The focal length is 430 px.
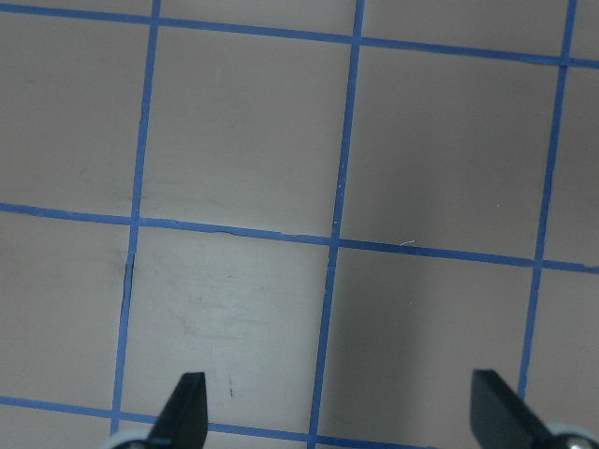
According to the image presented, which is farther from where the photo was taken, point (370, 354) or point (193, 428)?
point (370, 354)

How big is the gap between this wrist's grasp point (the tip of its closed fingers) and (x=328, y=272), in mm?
357

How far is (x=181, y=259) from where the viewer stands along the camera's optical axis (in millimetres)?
521

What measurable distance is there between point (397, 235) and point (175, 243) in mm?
265

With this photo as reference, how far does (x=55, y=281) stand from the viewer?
52.5 centimetres

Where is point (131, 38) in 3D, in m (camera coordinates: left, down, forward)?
(0.206, -0.221, 0.516)

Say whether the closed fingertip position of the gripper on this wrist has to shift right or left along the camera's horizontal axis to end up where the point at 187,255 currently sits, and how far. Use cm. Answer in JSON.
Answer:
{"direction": "left", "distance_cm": 15.1}

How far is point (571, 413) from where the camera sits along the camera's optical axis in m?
0.514

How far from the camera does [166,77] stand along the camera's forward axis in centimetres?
51.6

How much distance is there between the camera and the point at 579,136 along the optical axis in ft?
1.663

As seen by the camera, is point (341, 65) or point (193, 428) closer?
point (193, 428)

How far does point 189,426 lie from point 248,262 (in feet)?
1.298

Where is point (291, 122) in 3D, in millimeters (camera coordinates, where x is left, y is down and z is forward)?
(14, -121, 514)

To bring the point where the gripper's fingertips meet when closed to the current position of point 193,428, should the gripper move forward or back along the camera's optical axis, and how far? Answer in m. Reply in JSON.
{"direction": "back", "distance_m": 0.031}

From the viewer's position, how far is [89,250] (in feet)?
1.716

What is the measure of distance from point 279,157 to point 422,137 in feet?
0.560

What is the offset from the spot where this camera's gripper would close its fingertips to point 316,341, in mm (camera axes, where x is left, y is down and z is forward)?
(-4, 83, 358)

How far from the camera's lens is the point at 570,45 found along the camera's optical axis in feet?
1.655

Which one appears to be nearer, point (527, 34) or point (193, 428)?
point (193, 428)

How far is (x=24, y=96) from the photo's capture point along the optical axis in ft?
1.708

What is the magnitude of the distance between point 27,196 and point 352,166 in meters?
0.394

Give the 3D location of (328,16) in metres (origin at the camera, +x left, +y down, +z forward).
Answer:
(-0.029, -0.245, 0.511)

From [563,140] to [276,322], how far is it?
0.401 meters

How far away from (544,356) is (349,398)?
23.7 centimetres

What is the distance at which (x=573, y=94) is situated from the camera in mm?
506
